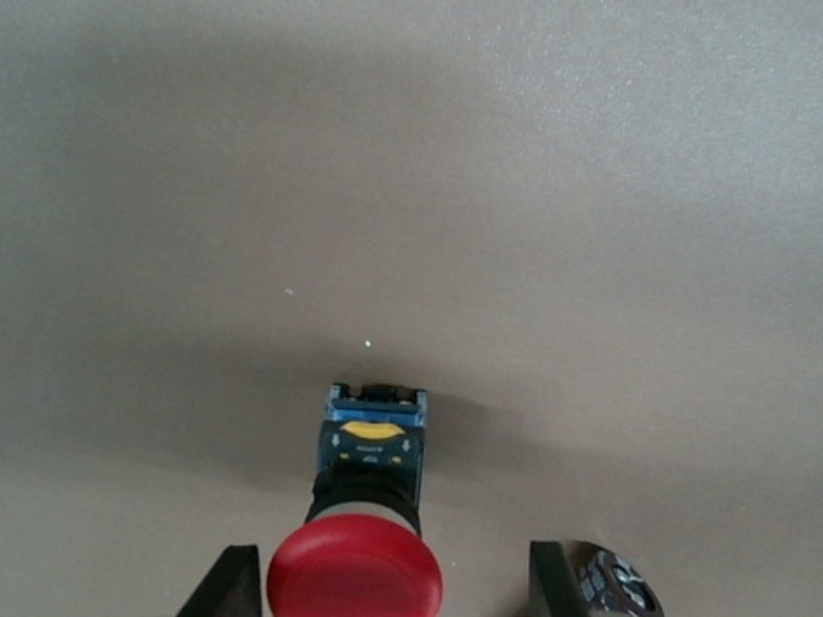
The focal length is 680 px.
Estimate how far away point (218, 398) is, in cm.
21.0
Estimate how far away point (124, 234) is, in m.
0.192
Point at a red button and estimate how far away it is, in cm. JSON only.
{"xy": [353, 583], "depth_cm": 14.3}
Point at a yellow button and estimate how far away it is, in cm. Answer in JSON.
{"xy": [365, 429], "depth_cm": 17.9}
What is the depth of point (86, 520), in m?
0.223
